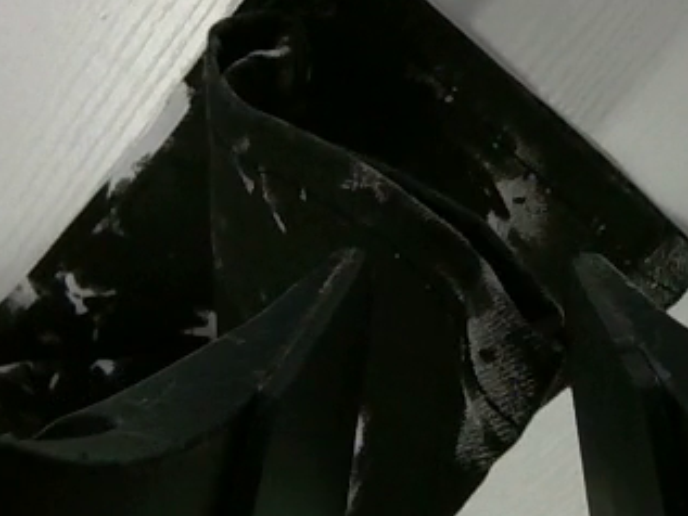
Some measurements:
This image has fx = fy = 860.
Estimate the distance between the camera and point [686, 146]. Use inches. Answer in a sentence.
The distance between the camera and point [686, 146] comes out to 9.2 inches.
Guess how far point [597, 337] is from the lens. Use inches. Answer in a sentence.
Point [597, 337] has a depth from the camera of 4.5 inches.
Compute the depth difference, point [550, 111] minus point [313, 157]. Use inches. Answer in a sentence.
The distance from the camera to point [550, 111] minus the distance to point [313, 157] comes out to 2.3 inches.
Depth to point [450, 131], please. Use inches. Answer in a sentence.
From the lens, point [450, 131] is about 9.4 inches away.
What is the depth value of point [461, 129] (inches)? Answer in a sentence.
From the viewpoint of this photo, point [461, 129] is 9.4 inches away.
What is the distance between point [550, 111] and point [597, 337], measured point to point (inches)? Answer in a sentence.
The vector from point [550, 111] to point [597, 337] has a length of 5.2 inches.
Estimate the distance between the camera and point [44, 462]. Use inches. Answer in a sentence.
In camera coordinates, point [44, 462] has a depth of 1.9 inches.
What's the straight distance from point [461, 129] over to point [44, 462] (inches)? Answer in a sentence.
Point [461, 129] and point [44, 462] sit about 7.9 inches from each other.
